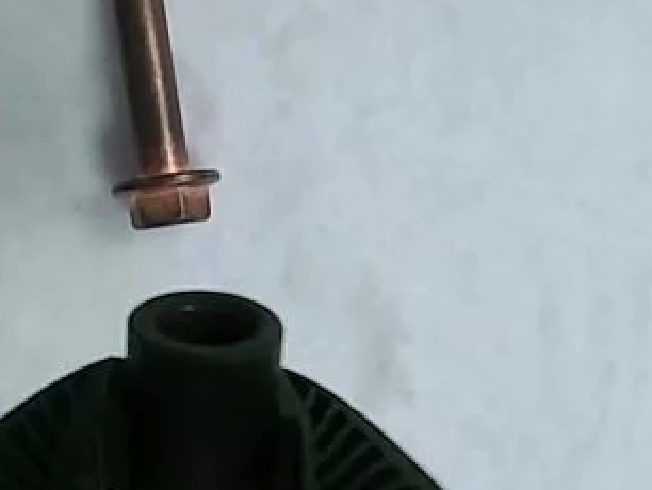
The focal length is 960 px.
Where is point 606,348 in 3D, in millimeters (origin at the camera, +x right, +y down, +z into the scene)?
(58, 22, 208)

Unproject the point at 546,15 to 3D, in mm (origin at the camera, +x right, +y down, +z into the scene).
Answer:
(44, -46, 201)

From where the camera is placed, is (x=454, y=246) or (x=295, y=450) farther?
(x=454, y=246)

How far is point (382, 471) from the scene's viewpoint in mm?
114

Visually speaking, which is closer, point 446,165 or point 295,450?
point 295,450

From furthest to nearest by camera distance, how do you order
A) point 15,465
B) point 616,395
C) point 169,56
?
point 616,395 → point 169,56 → point 15,465

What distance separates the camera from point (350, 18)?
0.194 m

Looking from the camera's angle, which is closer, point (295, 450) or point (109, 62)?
point (295, 450)

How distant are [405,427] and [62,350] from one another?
0.237ft

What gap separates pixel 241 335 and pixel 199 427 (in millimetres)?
19

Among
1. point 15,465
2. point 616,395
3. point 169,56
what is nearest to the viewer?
point 15,465

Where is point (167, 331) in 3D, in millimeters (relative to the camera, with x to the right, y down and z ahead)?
(-23, 13, 138)

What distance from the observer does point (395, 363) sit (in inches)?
7.88

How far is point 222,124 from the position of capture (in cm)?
19.1

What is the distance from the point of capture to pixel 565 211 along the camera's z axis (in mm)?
204

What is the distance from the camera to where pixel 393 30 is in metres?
0.196

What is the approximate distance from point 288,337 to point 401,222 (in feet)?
0.108

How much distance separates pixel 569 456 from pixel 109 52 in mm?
127

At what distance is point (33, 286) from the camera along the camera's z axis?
18.6 cm

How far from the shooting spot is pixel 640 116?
20.6 centimetres

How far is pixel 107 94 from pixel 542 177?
9.0 centimetres

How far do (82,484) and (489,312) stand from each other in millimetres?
114

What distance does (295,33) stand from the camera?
0.192 meters
